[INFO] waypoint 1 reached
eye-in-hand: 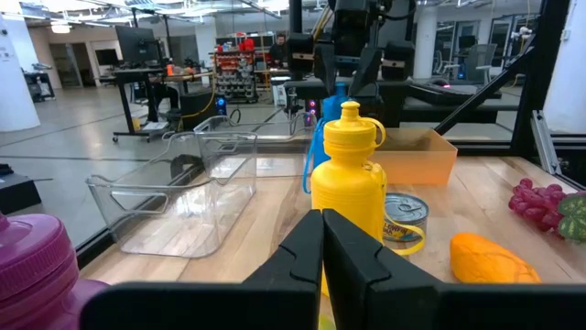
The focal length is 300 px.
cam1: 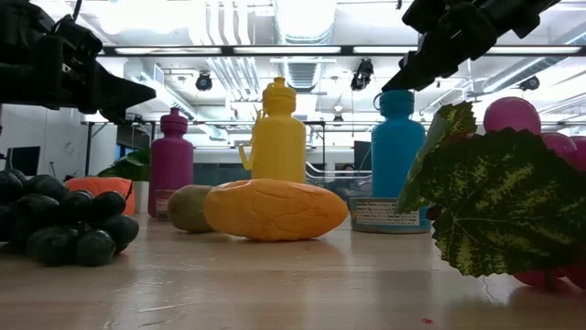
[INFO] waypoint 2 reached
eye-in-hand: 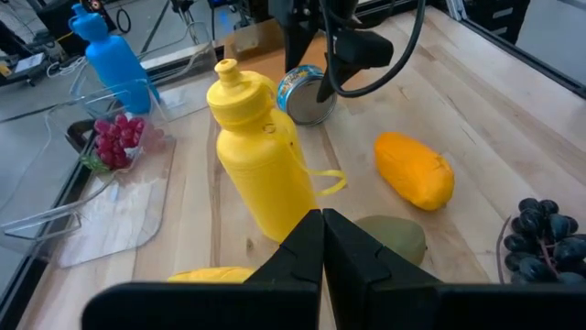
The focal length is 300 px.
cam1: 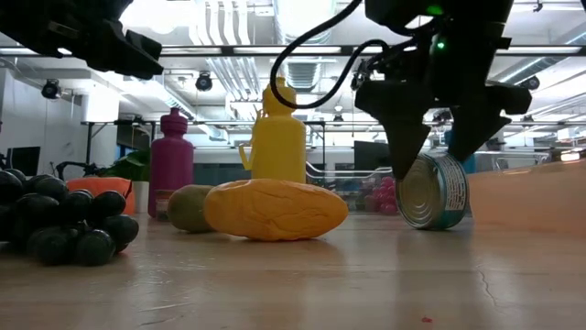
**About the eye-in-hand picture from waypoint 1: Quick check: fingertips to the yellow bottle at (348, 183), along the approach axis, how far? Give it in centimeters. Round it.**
14 centimetres

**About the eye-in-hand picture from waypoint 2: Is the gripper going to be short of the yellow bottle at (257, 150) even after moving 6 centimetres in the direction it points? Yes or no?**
yes

